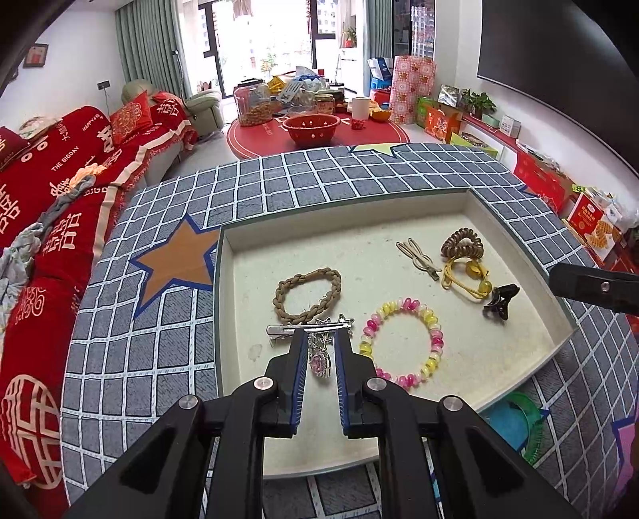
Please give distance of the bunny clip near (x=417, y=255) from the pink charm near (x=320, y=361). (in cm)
13.4

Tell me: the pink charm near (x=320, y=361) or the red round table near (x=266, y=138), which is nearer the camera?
pink charm

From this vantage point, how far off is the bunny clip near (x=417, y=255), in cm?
22.3

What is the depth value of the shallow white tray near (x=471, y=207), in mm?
258

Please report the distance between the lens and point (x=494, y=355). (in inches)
6.2

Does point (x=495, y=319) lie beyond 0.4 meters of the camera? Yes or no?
No

